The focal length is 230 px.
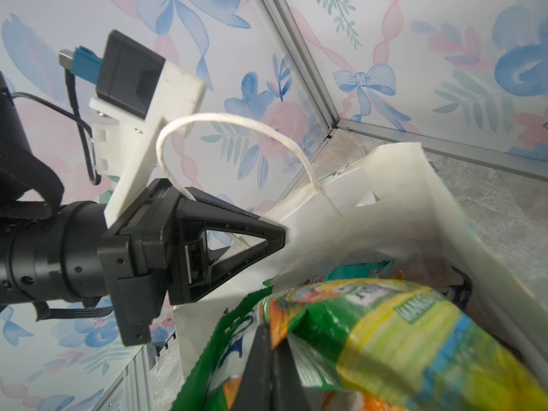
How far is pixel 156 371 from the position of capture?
52.2 cm

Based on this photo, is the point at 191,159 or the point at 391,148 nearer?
the point at 391,148

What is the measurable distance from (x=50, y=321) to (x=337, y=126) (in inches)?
28.96

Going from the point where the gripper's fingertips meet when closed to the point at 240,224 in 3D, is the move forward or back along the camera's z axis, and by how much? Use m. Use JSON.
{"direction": "forward", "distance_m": 0.065}

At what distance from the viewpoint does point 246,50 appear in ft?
1.482

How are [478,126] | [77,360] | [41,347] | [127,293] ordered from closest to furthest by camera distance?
[127,293] < [478,126] < [41,347] < [77,360]

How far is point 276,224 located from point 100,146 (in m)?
0.118

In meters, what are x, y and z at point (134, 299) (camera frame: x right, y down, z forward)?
(-0.071, 0.045, 0.117)

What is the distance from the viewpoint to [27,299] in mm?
129

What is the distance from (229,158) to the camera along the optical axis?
0.517 meters

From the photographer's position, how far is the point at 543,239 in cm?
27.4

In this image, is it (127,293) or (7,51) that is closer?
(127,293)

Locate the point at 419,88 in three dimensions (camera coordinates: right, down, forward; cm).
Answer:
(23.5, -17.7, 37.5)

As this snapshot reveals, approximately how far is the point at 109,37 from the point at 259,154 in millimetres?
455

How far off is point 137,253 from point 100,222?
0.047 metres

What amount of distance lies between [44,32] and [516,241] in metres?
0.652

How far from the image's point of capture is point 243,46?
44.6 centimetres

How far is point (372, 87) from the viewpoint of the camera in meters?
0.444

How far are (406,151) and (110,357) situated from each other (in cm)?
73.2

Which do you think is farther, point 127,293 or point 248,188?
point 248,188

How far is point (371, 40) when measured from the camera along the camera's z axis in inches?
14.56

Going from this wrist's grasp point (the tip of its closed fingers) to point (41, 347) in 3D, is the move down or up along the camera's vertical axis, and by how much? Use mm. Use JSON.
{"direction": "down", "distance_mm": 216}

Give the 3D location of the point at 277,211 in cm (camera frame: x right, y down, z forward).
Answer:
(0.3, 0.4, 18.0)

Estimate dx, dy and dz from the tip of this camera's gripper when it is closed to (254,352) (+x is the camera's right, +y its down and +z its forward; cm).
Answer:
(-0.4, -0.5, -1.8)

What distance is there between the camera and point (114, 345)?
1.780 ft

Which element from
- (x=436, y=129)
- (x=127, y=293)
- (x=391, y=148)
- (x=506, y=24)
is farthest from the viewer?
(x=436, y=129)

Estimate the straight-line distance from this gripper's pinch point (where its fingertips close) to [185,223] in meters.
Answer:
0.079
